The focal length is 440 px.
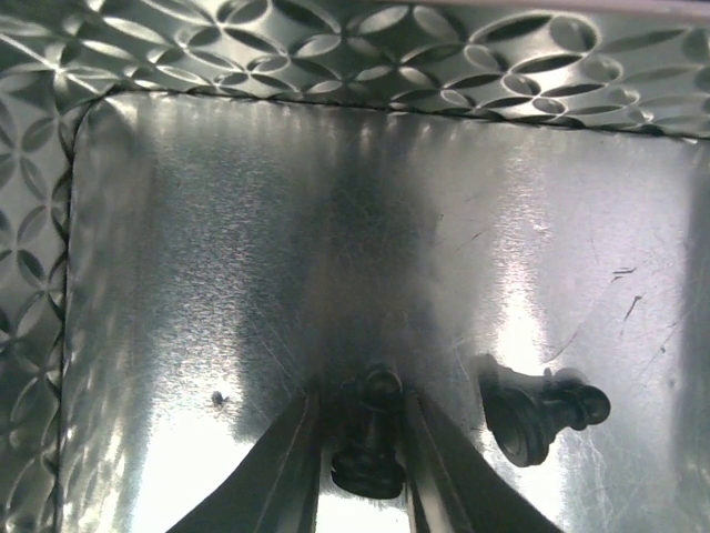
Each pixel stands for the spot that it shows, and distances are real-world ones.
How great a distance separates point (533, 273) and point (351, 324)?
42 mm

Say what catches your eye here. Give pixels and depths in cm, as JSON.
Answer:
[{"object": "black pawn", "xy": [372, 440], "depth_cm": 9.3}]

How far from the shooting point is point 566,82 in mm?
71

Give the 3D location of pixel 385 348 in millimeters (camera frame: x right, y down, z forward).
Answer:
(8, 18, 97)

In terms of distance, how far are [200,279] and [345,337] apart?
0.114 feet

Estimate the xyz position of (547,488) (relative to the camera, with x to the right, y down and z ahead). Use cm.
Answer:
(4.6, 5.1, 10.0)

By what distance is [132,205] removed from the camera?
0.095 m

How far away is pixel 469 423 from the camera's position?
0.323 ft

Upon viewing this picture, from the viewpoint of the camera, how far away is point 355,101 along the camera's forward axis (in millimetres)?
89

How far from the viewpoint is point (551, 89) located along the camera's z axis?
74mm

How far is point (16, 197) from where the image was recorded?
0.080 m

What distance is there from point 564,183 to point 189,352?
9.1 cm

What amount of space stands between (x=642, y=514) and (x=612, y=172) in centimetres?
7.9

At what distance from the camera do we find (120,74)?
0.274 feet

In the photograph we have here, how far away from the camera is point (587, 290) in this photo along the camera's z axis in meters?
0.097
